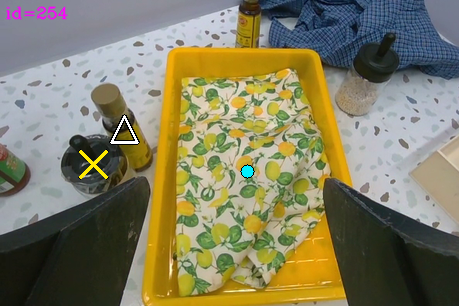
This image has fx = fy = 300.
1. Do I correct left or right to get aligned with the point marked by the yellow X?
Going by the photo, left.
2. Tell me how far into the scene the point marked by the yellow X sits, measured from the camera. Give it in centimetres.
About 31.4 cm from the camera.
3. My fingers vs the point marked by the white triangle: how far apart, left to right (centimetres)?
Best guess: 13.9 cm left.
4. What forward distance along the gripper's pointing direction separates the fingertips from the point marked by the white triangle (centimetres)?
It's 15.8 cm.
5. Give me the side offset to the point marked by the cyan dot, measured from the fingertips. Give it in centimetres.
About 0.3 cm right.
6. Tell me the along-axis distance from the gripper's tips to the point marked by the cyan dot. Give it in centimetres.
14.1 cm.
